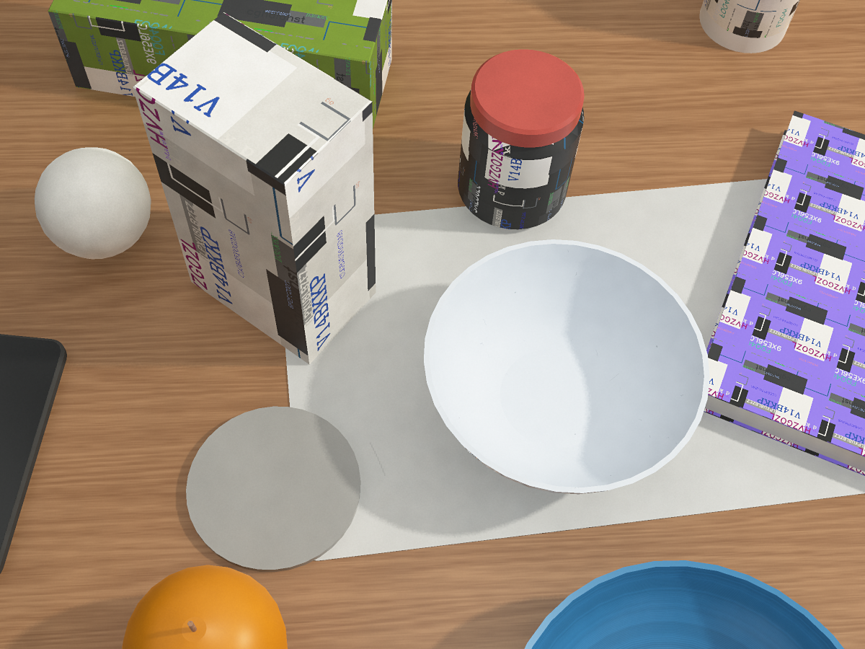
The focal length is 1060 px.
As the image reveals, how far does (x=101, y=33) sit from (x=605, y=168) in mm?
338

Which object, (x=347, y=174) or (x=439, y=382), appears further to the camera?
(x=439, y=382)

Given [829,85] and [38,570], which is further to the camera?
[829,85]

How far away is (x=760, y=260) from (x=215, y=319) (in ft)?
1.094

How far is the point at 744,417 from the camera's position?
60.8 cm

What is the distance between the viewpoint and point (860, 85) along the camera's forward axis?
752 millimetres

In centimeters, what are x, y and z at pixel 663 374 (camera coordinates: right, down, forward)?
(13.1, 2.9, 60.2)

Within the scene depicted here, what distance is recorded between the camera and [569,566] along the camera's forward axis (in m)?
0.569

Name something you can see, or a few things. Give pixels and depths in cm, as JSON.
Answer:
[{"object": "jar", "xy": [520, 138], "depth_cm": 59.9}, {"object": "box", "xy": [266, 182], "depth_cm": 48.2}]

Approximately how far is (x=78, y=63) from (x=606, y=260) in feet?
1.226

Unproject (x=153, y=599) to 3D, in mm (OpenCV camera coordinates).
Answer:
(-129, 127, 490)

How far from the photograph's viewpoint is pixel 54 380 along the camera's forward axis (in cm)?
60.5

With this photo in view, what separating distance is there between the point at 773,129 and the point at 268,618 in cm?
47.5

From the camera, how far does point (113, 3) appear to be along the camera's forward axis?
66.8cm

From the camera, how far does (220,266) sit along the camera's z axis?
59.7 cm

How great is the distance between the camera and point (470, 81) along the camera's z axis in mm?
740

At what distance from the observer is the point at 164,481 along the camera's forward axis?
0.585 m

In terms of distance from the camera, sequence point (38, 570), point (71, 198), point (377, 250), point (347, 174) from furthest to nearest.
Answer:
point (377, 250) > point (71, 198) > point (38, 570) > point (347, 174)
